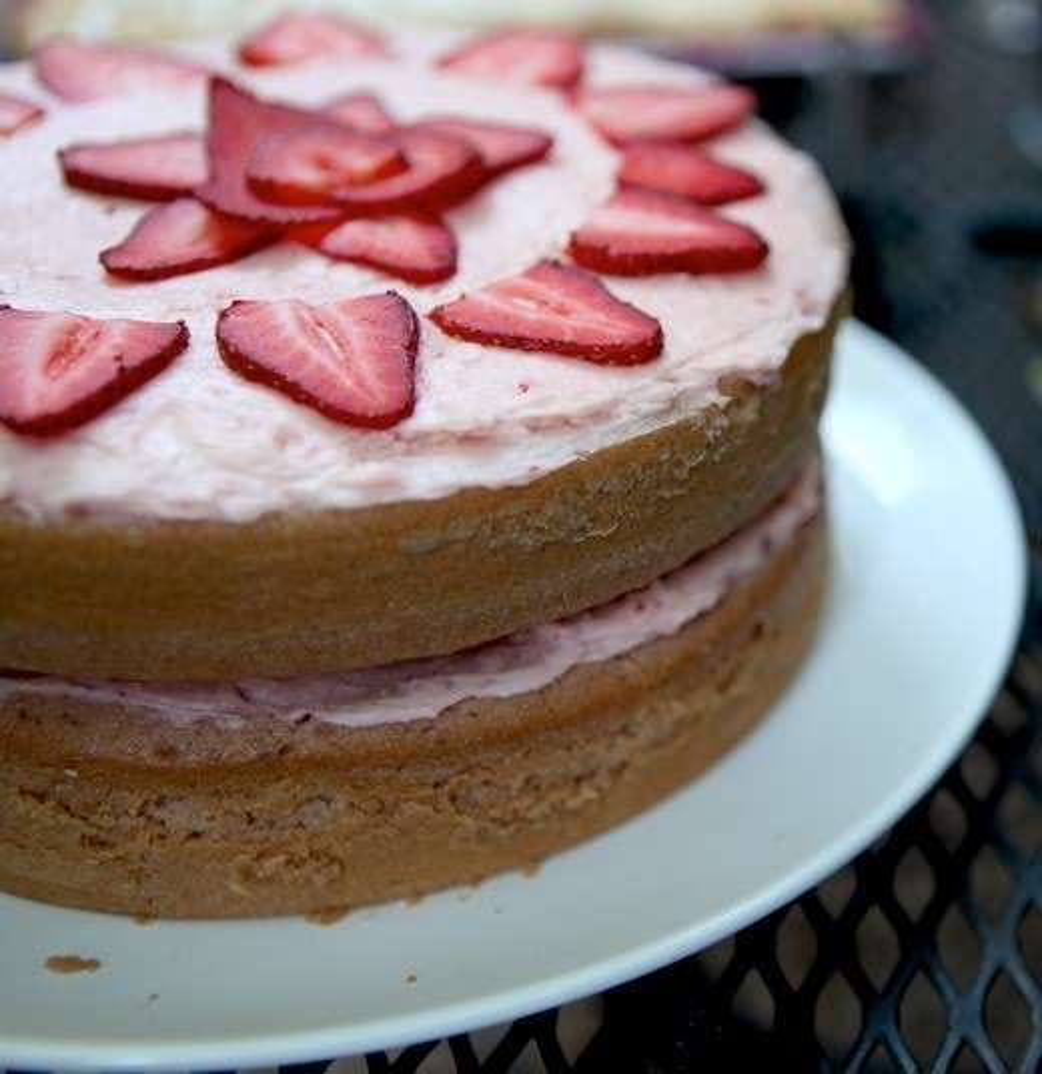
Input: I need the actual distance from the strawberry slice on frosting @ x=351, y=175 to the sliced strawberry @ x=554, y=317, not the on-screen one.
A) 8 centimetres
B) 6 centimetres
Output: B) 6 centimetres
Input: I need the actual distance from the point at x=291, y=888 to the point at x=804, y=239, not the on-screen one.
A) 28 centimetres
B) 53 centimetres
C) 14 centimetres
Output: C) 14 centimetres
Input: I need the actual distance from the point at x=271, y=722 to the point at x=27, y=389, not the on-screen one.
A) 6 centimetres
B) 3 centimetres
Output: A) 6 centimetres
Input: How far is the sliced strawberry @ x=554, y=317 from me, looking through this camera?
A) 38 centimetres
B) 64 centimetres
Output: A) 38 centimetres
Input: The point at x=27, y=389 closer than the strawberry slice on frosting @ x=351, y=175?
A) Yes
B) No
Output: A) Yes
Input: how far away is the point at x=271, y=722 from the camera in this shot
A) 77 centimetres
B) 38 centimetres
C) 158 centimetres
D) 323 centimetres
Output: B) 38 centimetres
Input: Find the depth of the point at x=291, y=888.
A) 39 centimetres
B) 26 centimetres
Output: A) 39 centimetres
